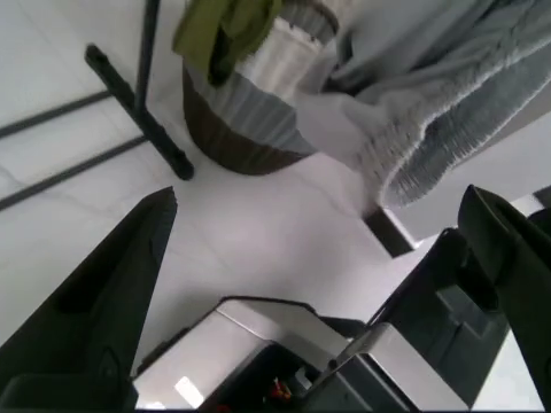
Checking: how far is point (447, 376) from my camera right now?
Around 0.432 m.
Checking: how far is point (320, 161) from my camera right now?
Around 1.118 m.
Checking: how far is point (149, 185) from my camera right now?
Around 0.881 m.
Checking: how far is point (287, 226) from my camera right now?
Around 0.992 m.
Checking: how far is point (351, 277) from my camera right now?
Around 1.012 m.
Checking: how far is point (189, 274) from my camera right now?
Around 0.843 m.
